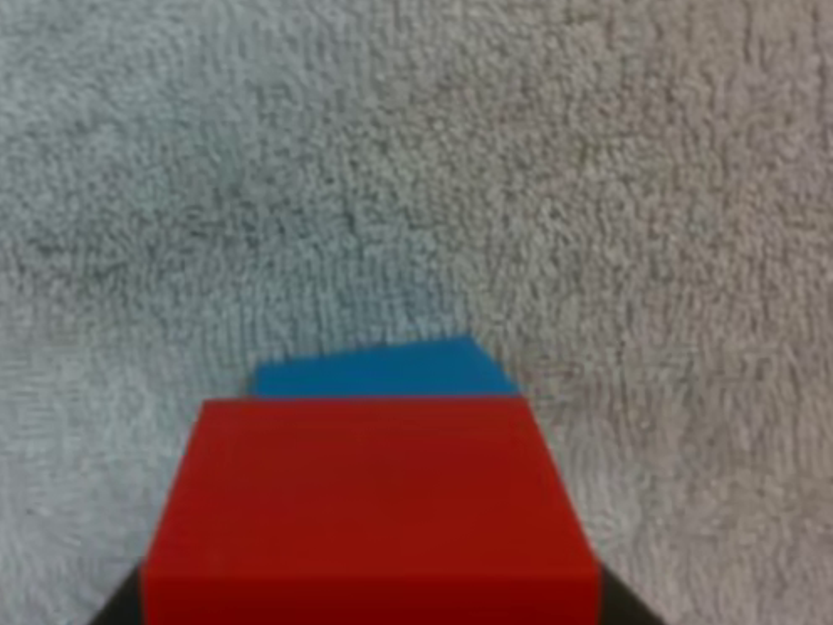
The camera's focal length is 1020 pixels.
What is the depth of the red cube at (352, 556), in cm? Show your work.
True size ~ 3.8 cm
Edge pixels: (148, 556), (592, 556)
Apparent size = 592 - 148 = 444 px
Distance from the camera = focal length * true size / apparent size = 1020 * 3.8 / 444 = 8.7 cm
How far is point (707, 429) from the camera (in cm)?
18.7
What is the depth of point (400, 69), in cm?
16.8
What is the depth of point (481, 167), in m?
0.17
